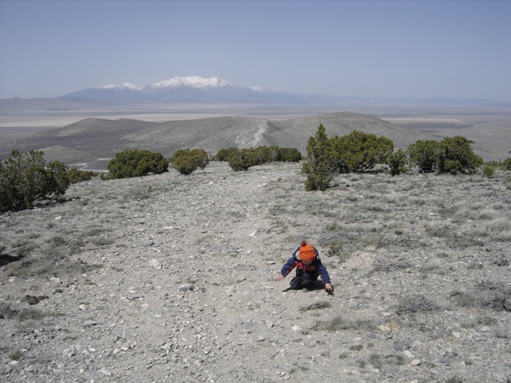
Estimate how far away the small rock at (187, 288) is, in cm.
818.8
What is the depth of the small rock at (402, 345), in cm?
584.8
